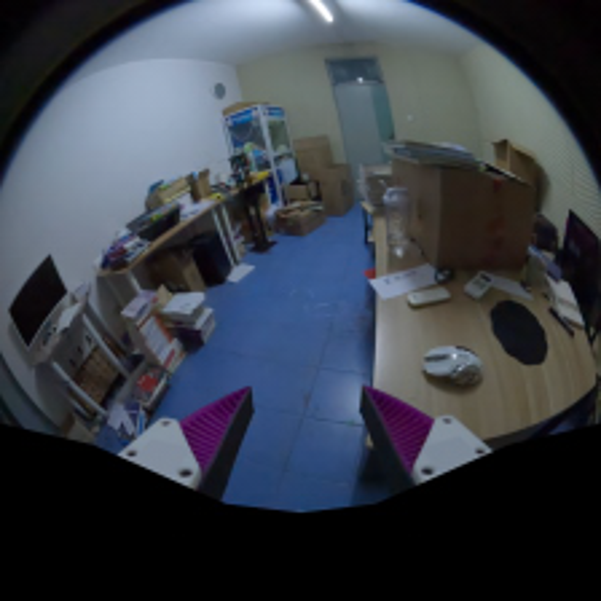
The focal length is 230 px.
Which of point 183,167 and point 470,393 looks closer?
point 470,393

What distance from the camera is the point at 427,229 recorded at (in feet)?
2.02

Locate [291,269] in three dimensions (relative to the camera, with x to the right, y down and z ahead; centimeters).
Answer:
(-9.3, -28.5, 219.2)

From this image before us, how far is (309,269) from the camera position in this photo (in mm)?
2130

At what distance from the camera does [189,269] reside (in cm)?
194.3

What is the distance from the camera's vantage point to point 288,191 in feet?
10.21

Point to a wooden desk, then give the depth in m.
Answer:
(478, 395), 0.304 m

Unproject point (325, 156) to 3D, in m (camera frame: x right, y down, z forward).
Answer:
(0.368, -2.114, 2.998)

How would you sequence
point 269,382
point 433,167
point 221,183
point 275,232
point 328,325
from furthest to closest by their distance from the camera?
point 275,232, point 221,183, point 328,325, point 269,382, point 433,167

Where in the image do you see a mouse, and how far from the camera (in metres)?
(452, 363), 0.342 metres

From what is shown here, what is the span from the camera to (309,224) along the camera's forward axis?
108.86 inches

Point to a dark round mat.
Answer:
[519,331]

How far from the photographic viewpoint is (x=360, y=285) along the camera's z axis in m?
1.80

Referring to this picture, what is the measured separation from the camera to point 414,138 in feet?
8.83

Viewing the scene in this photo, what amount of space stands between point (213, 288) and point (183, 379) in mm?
1065

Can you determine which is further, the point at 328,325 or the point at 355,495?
the point at 328,325

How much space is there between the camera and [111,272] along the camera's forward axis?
123.1 centimetres

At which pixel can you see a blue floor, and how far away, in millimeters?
(291, 336), 1522 millimeters

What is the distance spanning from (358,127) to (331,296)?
299.7cm

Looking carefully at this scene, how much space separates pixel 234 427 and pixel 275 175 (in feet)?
11.20

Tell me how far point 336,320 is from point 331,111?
338.7 cm
